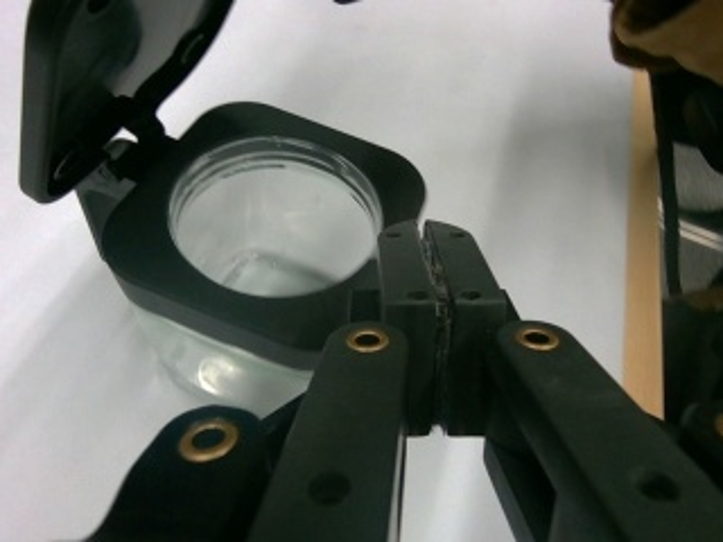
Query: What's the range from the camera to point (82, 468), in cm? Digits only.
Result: 16.6
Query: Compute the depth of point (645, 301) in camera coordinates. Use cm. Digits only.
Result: 23.9
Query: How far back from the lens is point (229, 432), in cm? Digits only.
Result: 6.2
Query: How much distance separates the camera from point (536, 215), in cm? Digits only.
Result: 26.1
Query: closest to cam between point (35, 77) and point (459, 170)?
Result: point (35, 77)
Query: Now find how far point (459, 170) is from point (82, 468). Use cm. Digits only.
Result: 21.9
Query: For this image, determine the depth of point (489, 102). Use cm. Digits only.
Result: 31.2
